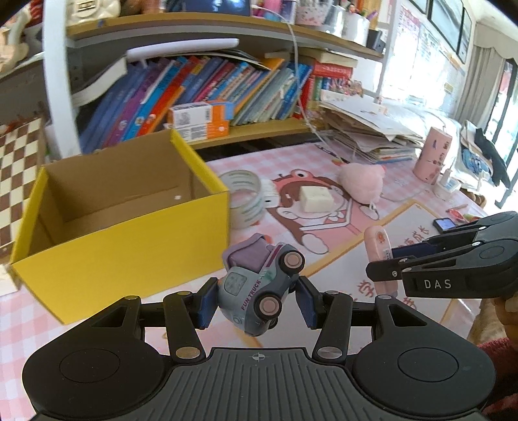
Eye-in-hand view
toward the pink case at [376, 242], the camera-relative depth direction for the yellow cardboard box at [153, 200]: closer
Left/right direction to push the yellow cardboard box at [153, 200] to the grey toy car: right.
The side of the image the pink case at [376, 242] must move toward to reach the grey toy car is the left.
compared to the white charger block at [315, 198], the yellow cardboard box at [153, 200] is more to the left in this shot.
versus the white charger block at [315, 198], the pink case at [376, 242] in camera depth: closer
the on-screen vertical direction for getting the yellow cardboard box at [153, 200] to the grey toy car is down
